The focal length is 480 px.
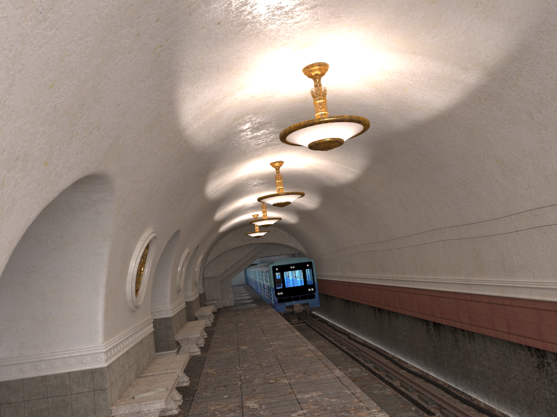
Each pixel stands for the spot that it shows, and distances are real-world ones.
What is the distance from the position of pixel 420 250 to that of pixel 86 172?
7.86 meters

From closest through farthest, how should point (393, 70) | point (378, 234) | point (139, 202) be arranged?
point (393, 70) < point (139, 202) < point (378, 234)

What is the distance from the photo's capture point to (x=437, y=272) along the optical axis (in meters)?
9.63

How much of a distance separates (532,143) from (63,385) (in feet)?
19.4

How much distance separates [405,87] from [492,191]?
2125mm

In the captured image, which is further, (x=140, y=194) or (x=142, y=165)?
(x=140, y=194)

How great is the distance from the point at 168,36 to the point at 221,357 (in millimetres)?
8612

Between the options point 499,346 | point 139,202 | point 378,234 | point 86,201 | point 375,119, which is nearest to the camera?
point 86,201

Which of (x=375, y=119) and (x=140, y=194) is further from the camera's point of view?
(x=375, y=119)

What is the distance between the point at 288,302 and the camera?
22.4 metres

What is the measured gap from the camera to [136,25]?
9.86 feet

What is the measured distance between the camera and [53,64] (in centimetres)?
259

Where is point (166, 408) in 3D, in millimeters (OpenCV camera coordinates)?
(-1550, 2779, 6688)

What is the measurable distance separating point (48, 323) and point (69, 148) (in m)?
2.96

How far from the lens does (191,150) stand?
6.35 m

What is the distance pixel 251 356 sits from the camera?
10.3m

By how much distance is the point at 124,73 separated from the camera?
11.0 ft

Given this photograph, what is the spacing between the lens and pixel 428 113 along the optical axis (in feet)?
20.6

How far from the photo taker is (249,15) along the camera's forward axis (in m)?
3.86

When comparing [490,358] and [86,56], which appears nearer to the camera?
[86,56]

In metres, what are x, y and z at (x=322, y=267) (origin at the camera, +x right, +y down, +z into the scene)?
(1.98, 2.69, 21.78)

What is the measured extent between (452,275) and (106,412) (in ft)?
20.9

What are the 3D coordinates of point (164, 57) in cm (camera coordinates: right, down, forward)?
(-86, -114, 364)
